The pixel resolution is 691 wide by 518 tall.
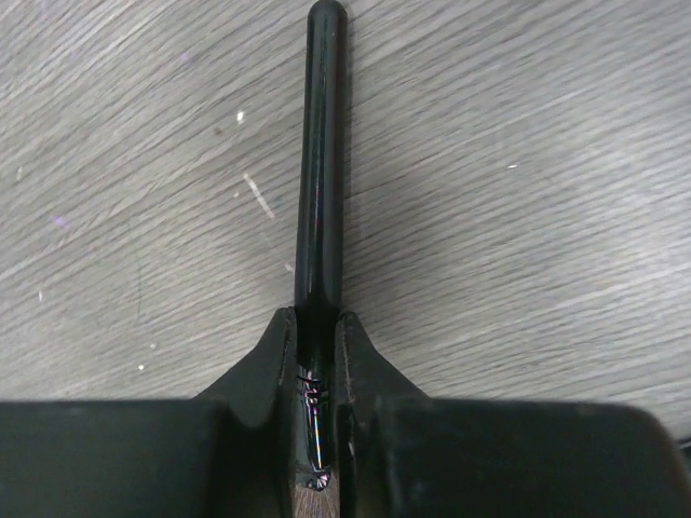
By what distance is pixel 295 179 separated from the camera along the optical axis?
0.144 meters

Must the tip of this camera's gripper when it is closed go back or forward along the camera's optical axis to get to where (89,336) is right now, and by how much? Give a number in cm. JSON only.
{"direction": "forward", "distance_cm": 3.0}

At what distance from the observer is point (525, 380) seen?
14.1 cm

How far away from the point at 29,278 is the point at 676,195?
0.719ft

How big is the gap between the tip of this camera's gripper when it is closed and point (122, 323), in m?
0.080

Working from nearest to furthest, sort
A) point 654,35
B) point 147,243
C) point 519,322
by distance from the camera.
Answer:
point 654,35
point 519,322
point 147,243

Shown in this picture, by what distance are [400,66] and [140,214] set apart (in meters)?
0.099

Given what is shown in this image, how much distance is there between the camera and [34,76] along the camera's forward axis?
0.157 metres

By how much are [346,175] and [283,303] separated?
47mm

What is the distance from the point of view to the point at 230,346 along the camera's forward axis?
6.46 inches

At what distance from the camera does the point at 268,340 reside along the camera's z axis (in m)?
0.113

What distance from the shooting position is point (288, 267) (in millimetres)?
151

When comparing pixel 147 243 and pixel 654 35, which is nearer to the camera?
pixel 654 35

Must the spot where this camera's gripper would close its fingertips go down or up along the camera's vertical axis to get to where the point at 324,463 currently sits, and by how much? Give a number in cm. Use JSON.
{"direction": "down", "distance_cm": 3.7}

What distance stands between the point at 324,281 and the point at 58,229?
0.109 meters

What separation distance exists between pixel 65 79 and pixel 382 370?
0.146 m

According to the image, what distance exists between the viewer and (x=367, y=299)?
14.7 cm

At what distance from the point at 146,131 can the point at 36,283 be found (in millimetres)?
82

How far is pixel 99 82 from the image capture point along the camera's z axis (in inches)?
5.97

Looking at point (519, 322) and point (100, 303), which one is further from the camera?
point (100, 303)

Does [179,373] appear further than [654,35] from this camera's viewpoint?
Yes

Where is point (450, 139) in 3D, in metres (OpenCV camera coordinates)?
(0.029, -0.033, 0.131)

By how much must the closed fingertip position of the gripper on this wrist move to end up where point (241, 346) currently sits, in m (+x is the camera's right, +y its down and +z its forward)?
(-0.027, 0.011, 0.014)

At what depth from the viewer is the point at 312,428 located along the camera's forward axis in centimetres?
12.9

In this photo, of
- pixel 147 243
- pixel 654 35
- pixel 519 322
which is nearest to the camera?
pixel 654 35

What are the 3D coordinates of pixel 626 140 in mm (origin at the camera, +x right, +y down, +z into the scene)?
(71, -30, 121)

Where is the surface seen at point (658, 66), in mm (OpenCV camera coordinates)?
(75, -47, 116)
